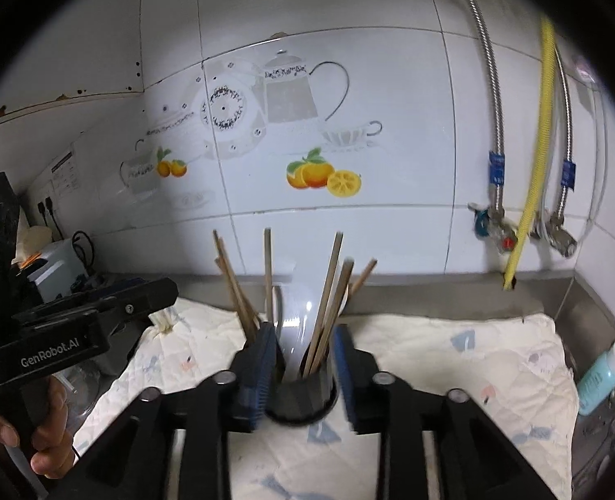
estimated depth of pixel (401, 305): 36.5cm
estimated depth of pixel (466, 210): 30.3cm
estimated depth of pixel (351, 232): 35.5cm
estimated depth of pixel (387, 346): 36.4cm
